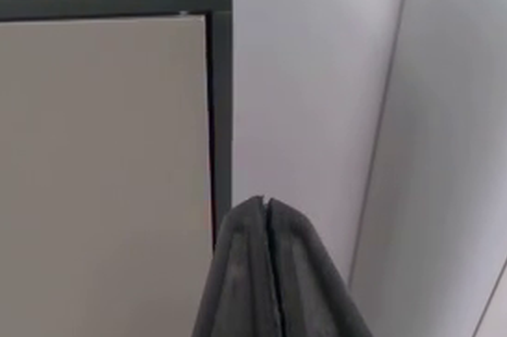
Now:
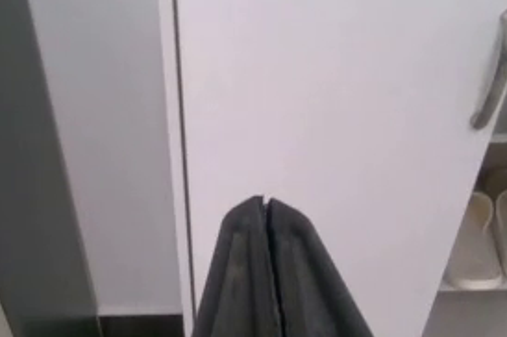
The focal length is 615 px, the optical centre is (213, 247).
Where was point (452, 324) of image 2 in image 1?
out of view
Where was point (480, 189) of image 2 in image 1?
out of view
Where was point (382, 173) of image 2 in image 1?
out of view
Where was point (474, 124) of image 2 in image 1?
out of view
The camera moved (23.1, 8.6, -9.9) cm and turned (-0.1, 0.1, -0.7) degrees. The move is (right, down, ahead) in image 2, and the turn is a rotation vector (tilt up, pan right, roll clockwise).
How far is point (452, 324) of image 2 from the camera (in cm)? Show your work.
In image 1: out of view, so can't triangulate
Estimated depth: about 102.0 cm
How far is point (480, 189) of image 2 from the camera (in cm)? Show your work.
In image 1: out of view, so can't triangulate
Estimated depth: about 88.1 cm
